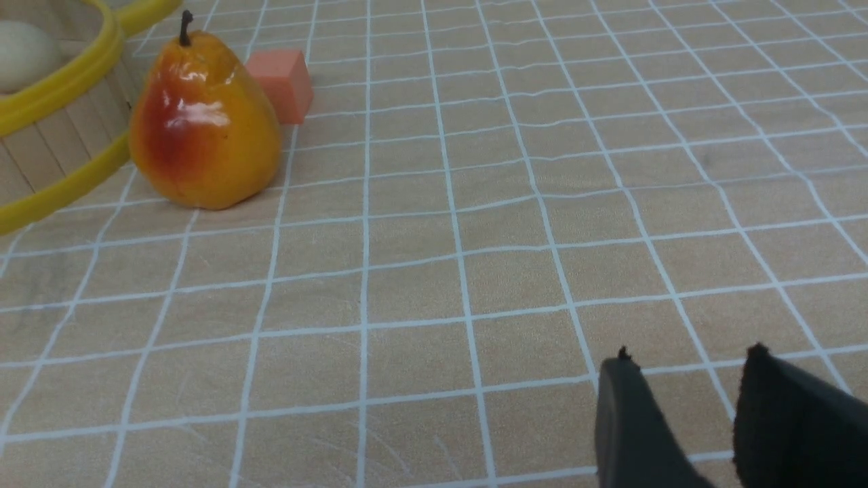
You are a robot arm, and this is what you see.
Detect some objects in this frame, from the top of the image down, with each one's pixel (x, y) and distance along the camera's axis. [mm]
white egg: [28, 54]; 390 mm
yellow-orange pear: [204, 133]; 316 mm
yellow-rimmed basket: [62, 135]; 352 mm

